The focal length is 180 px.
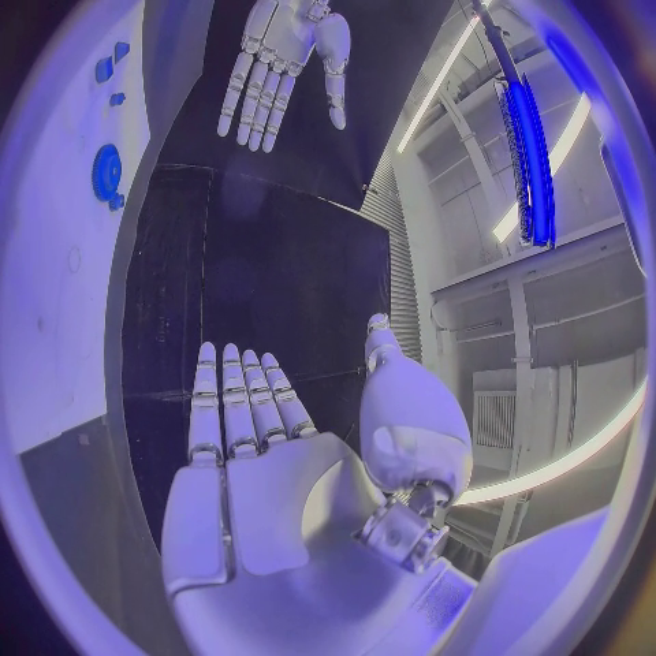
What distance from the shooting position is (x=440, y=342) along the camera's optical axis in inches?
67.08

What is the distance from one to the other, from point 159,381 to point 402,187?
2.474 m

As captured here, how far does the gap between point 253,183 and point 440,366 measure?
2026 mm

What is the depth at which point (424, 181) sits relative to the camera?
215.0 centimetres

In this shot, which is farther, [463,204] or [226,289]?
[463,204]

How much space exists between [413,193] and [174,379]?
263.7 centimetres

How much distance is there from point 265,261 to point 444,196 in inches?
105.67

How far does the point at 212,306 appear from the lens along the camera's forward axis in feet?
2.314

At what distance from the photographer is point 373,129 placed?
77.3 cm

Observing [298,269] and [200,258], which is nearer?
[200,258]

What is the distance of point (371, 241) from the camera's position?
48.64 inches

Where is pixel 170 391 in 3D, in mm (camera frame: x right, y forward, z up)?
(-620, 588, -211)

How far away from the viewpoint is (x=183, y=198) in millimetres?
629

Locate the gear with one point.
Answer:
(108, 174)

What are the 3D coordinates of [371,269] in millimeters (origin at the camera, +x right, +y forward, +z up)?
(336, 1201, 312)

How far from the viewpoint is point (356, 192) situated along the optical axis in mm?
1088

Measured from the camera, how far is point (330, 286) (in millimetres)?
1021

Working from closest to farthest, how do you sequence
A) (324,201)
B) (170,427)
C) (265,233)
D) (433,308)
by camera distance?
1. (170,427)
2. (265,233)
3. (324,201)
4. (433,308)
